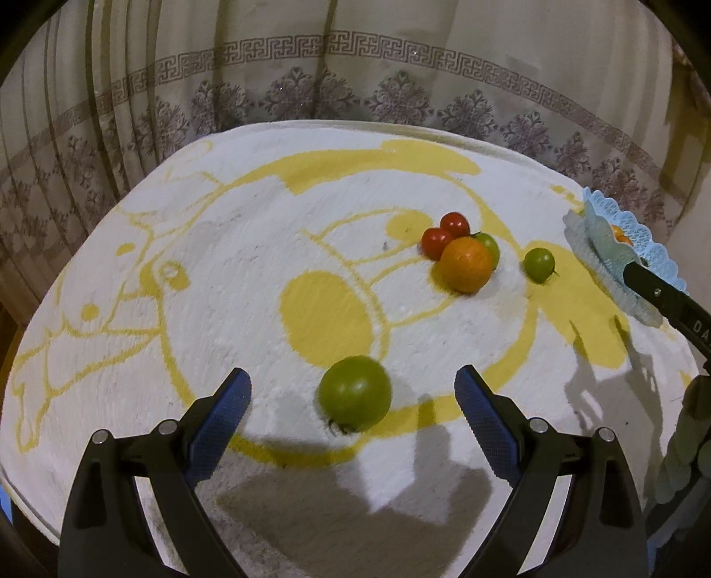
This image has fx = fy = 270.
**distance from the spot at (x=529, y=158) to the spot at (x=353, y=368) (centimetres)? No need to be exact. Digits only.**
51

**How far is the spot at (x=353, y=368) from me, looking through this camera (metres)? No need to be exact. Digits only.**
0.12

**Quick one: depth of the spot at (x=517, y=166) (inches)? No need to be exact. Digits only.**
15

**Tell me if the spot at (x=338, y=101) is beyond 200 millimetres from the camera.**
Yes.

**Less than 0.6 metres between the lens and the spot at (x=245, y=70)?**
Yes.

